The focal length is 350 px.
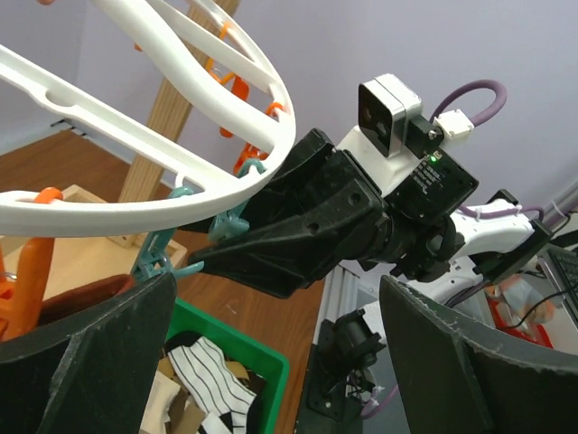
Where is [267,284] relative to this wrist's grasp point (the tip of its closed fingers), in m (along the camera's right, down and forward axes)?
(-0.010, 0.020, 0.095)

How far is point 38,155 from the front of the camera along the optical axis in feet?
2.336

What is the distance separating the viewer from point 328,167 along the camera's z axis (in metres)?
0.257

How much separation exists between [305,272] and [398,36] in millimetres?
557

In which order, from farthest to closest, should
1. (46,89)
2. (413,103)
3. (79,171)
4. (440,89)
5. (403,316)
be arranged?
(79,171)
(440,89)
(413,103)
(46,89)
(403,316)

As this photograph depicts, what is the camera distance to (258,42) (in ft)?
2.238

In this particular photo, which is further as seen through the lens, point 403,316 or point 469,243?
point 469,243

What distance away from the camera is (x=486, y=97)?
2.110 ft

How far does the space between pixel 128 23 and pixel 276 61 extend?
543 millimetres

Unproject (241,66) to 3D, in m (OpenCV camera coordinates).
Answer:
(-0.041, -0.119, 0.272)

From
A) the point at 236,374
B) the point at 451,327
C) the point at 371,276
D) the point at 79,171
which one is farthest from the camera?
the point at 371,276

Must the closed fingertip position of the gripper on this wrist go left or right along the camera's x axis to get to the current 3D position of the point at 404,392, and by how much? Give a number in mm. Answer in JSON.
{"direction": "right", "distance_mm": 43}

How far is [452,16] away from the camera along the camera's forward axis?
1.943ft

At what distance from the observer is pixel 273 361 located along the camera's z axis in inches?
22.53

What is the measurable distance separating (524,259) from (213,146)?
2.123ft

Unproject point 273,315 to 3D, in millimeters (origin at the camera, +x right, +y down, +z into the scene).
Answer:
(-43, 191, 708)

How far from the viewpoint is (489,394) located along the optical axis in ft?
0.214

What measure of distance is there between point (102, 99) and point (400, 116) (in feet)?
2.712

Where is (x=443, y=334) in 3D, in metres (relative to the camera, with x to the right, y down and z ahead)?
(0.036, 0.028, 0.084)

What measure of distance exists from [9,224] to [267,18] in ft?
2.172

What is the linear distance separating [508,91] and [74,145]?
898 millimetres

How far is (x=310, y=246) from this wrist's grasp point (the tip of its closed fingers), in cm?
7.7

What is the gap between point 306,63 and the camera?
68.2cm

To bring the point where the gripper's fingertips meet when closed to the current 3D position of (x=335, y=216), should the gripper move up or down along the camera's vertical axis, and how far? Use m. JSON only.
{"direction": "up", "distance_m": 0.026}

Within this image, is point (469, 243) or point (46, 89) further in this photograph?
point (469, 243)

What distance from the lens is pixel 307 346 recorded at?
0.692 meters

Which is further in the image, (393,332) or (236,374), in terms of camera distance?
(236,374)
